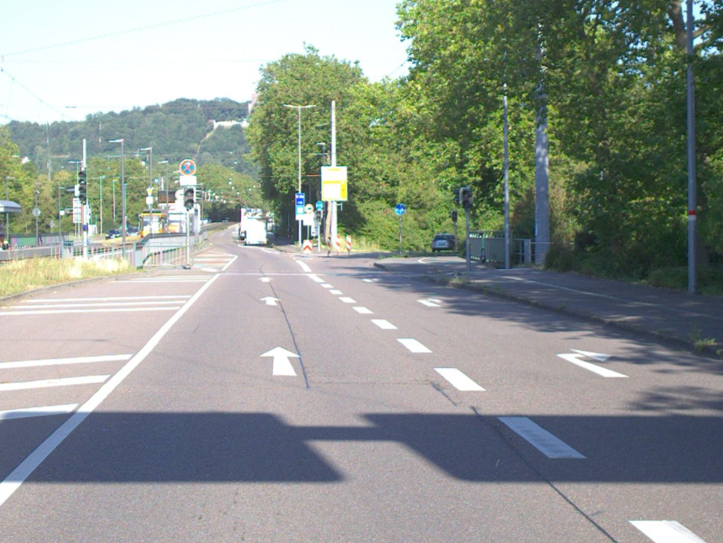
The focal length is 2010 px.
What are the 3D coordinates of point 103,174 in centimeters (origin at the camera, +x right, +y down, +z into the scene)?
(-901, -337, 6995)

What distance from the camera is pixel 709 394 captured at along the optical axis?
19702mm

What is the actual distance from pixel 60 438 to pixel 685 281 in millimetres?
33001

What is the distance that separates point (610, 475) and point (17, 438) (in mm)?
4347

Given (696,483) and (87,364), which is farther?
(87,364)

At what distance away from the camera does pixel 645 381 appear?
21.2 meters

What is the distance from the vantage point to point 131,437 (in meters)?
14.5

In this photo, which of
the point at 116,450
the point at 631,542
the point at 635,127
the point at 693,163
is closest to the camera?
the point at 631,542

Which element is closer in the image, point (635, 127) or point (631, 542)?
point (631, 542)

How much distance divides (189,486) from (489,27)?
36449mm

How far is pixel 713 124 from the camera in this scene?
1782 inches

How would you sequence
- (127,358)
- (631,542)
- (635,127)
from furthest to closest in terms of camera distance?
1. (635,127)
2. (127,358)
3. (631,542)

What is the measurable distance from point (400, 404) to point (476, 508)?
689 centimetres

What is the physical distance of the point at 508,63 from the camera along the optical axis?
2145 inches

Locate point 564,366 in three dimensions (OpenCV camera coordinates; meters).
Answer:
(2.37, 1.10, 23.56)

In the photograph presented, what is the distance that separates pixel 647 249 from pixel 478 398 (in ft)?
117

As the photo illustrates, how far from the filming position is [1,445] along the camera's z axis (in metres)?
13.9

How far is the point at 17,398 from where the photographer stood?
17.8m

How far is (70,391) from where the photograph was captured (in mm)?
18679

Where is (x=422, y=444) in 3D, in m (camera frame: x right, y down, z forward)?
(0.44, 1.23, 14.42)

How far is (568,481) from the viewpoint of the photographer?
12.3m

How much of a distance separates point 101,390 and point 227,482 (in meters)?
6.85

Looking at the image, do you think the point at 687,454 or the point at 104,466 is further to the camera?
the point at 687,454
